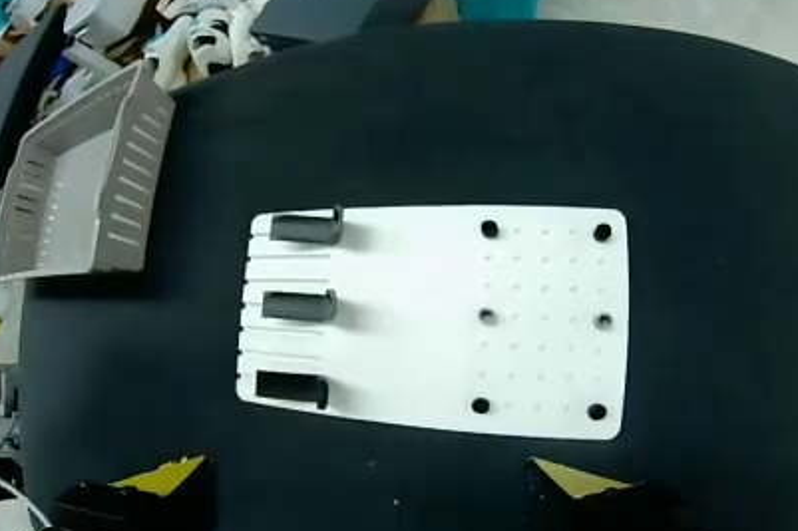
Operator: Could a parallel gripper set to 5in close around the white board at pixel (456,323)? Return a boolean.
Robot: False
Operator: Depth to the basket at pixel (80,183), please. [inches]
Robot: About 19.2in.
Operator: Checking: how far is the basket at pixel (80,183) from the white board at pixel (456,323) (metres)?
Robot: About 0.560m.
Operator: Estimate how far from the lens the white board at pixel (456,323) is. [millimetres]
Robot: About 285mm.
